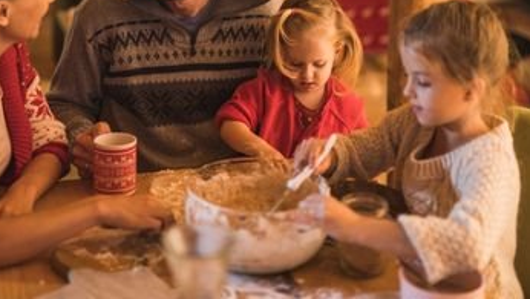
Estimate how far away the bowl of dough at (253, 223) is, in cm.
163.0
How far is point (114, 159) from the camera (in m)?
1.986
